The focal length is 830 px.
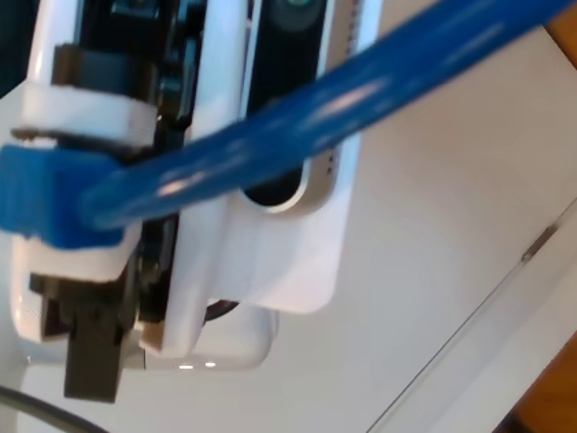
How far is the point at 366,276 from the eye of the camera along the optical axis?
1760 mm

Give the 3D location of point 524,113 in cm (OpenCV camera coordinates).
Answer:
(52.5, -23.0, 190.5)

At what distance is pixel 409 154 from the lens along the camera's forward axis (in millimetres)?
1814

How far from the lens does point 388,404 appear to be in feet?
5.72

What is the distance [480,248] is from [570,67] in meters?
0.48

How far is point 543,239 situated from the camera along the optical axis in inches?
74.50

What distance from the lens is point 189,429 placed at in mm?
1632

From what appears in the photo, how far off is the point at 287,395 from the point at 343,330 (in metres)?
0.18

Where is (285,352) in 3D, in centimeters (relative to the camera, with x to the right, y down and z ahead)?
(-0.5, 27.8, 169.5)

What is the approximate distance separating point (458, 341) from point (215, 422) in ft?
1.80

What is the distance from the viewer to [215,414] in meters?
1.65

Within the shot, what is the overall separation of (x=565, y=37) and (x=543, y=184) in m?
0.32

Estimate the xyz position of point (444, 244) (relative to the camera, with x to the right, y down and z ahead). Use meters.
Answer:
(0.337, 0.061, 1.821)

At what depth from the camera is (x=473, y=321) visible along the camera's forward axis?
1.82 metres

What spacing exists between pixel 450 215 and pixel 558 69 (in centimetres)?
43.4

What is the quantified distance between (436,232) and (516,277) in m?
0.21

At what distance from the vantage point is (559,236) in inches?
74.91

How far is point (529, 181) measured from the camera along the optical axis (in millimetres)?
1898
